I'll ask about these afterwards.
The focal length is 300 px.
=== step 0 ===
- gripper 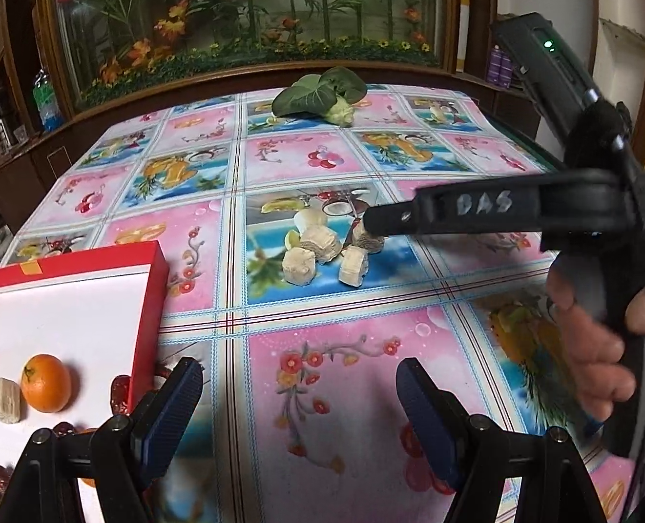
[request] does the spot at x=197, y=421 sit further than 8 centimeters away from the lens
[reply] yes
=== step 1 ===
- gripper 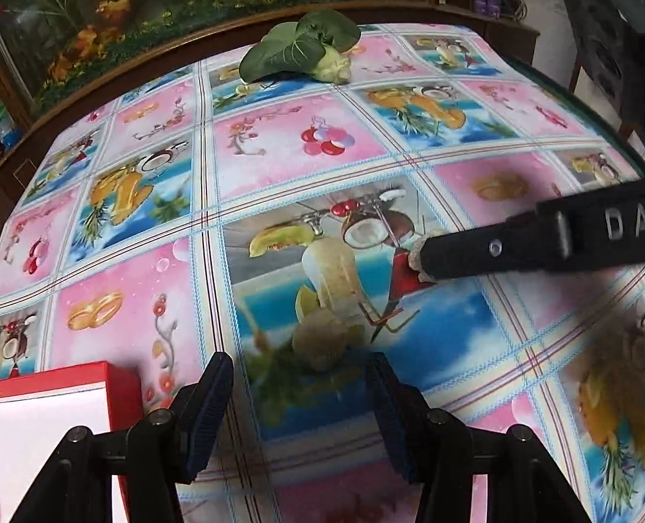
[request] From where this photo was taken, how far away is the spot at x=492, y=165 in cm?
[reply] 18.9 centimeters
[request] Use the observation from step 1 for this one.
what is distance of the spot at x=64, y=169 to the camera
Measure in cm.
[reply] 26.4 centimeters
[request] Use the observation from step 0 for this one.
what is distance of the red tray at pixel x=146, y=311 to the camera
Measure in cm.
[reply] 14.4 centimeters
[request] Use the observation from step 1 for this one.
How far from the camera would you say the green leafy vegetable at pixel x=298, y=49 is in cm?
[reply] 25.5 centimeters
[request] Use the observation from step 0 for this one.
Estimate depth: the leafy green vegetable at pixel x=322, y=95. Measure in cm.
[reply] 37.3 centimeters
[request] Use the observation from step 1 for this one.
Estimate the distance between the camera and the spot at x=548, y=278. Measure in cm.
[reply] 13.6 centimeters
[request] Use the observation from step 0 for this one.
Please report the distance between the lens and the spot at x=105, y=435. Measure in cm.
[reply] 5.5 centimeters
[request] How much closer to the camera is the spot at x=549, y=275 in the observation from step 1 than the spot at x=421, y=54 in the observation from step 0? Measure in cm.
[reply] 94.8 centimeters
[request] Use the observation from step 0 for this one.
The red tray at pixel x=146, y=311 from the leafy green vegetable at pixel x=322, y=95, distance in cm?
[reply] 36.0 centimeters
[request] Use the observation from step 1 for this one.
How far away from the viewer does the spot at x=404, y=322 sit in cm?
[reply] 13.1 centimeters
